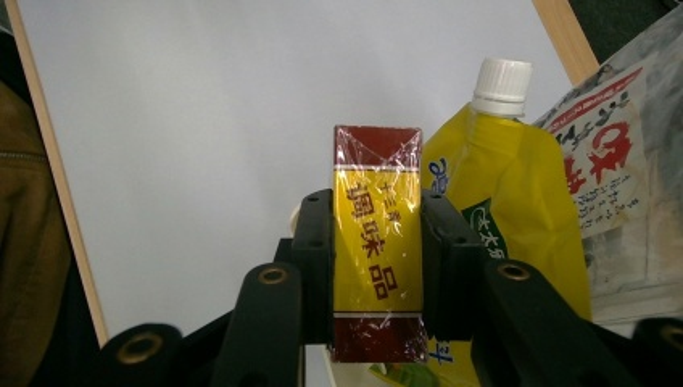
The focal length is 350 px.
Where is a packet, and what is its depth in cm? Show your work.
Location: (380, 336)
Edge pixels: (378, 128), (378, 362)
Apparent size = 362 - 128 = 234 px
Physical size: about 6.0 cm
Depth = focal length * physical size / apparent size = 350 * 6.0 / 234 = 9.0 cm
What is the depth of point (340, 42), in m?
0.352
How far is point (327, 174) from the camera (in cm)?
32.2
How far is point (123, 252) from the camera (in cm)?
27.9
